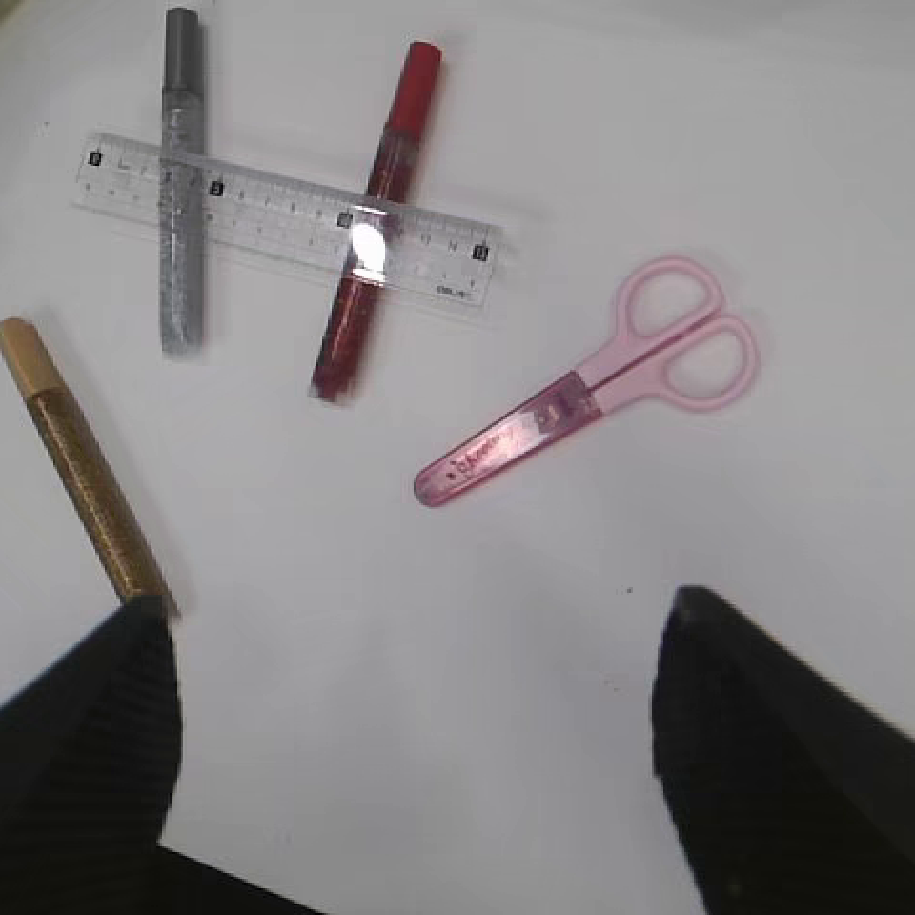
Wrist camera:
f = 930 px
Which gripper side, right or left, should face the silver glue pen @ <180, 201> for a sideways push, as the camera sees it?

left

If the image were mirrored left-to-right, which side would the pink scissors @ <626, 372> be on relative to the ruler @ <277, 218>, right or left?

left

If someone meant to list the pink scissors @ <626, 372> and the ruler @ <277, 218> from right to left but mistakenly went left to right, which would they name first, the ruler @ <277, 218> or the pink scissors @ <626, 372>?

the ruler

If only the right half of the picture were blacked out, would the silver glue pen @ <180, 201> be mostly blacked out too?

no

